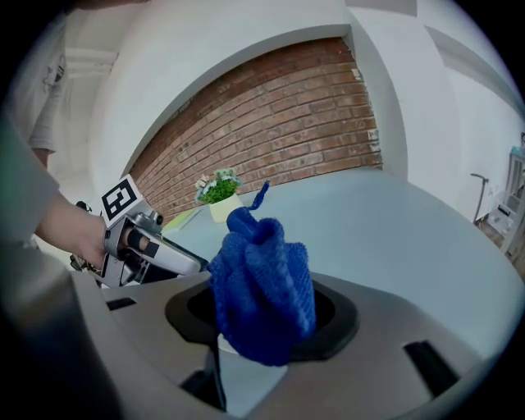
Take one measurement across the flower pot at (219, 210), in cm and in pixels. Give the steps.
True span ~ 11.7 cm
Opposite edges: (212, 215), (241, 202)
Span in pixels = sqrt((241 - 212)**2 + (215 - 202)**2) = 32 px
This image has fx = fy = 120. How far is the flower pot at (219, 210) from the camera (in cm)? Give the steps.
Distance from the camera = focal length * true span / span in pixels = 120 * 11.7 / 32 = 43.9 cm
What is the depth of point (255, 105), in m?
0.51
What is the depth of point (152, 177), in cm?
95.0
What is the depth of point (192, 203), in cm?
92.4
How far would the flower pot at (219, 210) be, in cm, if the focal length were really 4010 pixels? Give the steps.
Distance from the camera = focal length * true span / span in pixels = 4010 * 11.7 / 32 = 1466.2 cm
